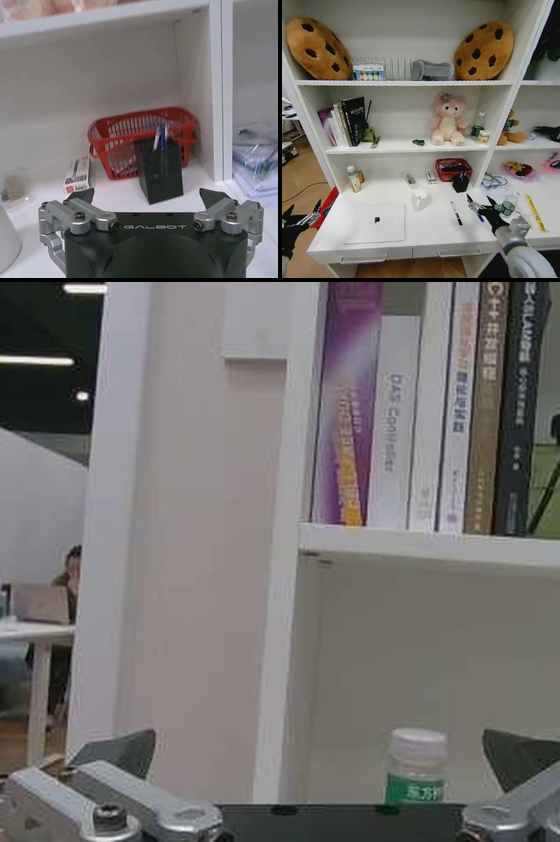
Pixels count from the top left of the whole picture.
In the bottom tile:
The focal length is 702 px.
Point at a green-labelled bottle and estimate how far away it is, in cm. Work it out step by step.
Pixel: (416, 766)
Edge pixels: (388, 765), (444, 767)
Size in pixels = √((444 - 388)² + (767 - 765)²) = 56 px
Actual size ≈ 3.8 cm
Distance = focal length × actual size / size in pixels = 702 × 3.8 / 56 = 47.6 cm
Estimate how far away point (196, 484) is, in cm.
74.7
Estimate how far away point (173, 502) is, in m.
0.75
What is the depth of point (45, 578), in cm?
566.4
